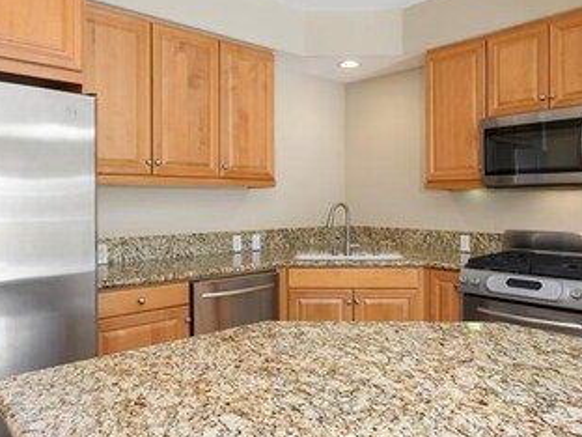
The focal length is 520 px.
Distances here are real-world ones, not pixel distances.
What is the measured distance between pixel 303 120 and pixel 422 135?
0.96m

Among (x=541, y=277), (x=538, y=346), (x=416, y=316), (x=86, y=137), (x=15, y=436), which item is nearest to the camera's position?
(x=15, y=436)

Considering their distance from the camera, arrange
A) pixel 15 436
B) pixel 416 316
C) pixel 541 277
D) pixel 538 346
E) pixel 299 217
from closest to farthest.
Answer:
pixel 15 436
pixel 538 346
pixel 541 277
pixel 416 316
pixel 299 217

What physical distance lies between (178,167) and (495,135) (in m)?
1.91

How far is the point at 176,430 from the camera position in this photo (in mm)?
834

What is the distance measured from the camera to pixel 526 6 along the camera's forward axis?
114 inches

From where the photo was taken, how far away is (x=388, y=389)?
985 mm

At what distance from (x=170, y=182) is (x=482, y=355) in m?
2.23

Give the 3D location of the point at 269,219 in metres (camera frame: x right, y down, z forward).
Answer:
(-0.16, 0.00, 3.97)

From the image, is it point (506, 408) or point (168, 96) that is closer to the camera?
point (506, 408)

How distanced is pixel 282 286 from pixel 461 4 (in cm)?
212

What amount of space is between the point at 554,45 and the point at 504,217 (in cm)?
113

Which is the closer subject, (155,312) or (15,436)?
(15,436)

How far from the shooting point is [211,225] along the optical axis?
3.63 m

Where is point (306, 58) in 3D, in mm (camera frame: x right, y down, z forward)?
(120, -1157, 3701)

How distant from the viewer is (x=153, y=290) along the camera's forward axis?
2632 millimetres

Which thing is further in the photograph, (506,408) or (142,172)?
(142,172)

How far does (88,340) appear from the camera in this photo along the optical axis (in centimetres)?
223

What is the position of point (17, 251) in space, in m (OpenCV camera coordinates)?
(-1.02, 0.12, 2.01)

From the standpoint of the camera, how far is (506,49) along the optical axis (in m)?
3.04

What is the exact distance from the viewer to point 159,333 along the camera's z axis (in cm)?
266

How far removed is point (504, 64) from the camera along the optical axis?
3.05m

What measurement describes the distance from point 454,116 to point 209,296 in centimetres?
193
